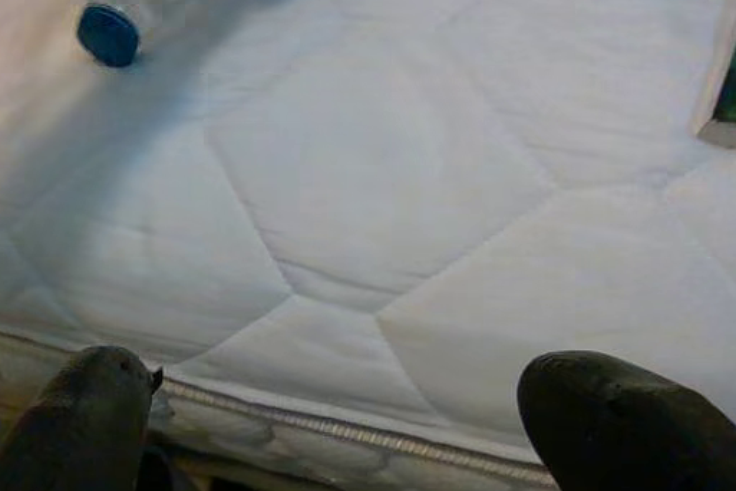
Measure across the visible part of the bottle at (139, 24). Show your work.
Actual span ~ 5.0 cm
Edges: (78, 24), (182, 24)
Span in pixels = 182 - 78 = 104 px
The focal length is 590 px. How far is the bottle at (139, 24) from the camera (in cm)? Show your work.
Distance from the camera = focal length * actual span / span in pixels = 590 * 5.0 / 104 = 28.4 cm
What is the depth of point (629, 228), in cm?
21.3
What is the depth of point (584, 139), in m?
0.223
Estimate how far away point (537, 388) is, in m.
0.096
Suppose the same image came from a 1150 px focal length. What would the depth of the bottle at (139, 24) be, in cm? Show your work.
Distance from the camera = focal length * actual span / span in pixels = 1150 * 5.0 / 104 = 55.3 cm
